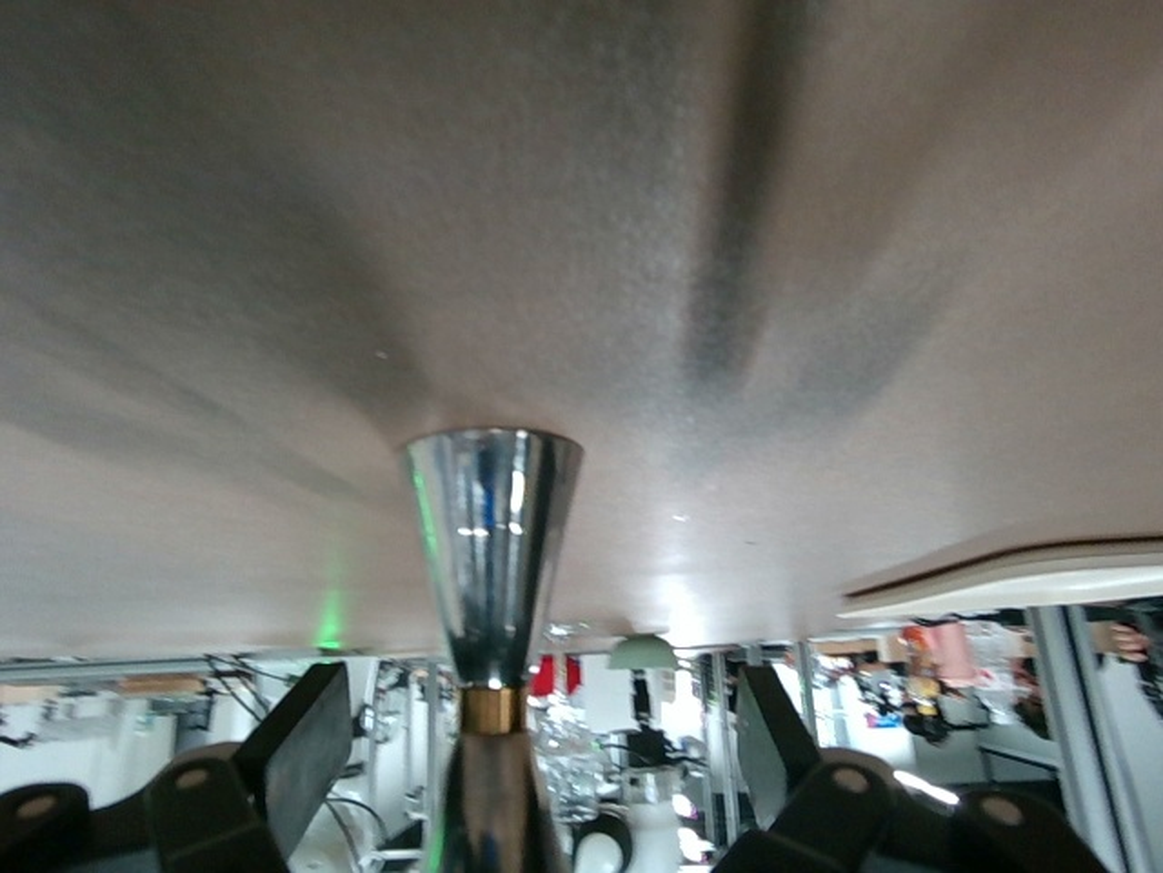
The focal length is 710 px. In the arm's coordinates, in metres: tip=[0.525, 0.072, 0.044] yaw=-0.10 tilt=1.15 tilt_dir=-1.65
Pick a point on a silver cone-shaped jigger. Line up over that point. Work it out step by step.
Silver cone-shaped jigger: at (495, 486)
Going straight down, the gripper lands at: (532, 486)
Gap right in the image ≈ -0.004 m
Gap up in the image ≈ 0.041 m
Image right, in the arm's axes = (cos(yaw), sin(yaw)) = (cos(-0.10), sin(-0.10)) = (0.995, -0.100)
Image up, in the arm's axes = (-sin(yaw), cos(yaw)) = (0.100, 0.995)
Move = gap right · image right + gap up · image up = -0.004 · (0.995, -0.100) + 0.041 · (0.100, 0.995) = (0.000, 0.041) m
New position = tip + move = (0.525, 0.072) + (0.000, 0.041) = (0.525, 0.113) m
Distance to move = √(0.000² + 0.041²) = 0.041 m
Lined up before moving (within 0.02 m)? 0.041 ≥ 0.02, so no
